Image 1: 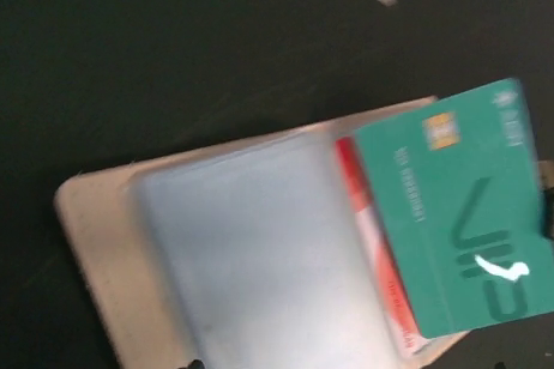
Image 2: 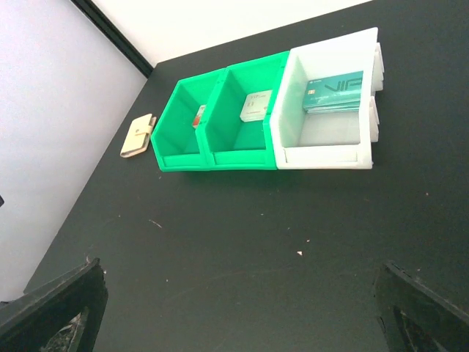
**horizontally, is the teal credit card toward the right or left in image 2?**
right

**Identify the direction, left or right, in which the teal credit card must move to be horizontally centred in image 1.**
left

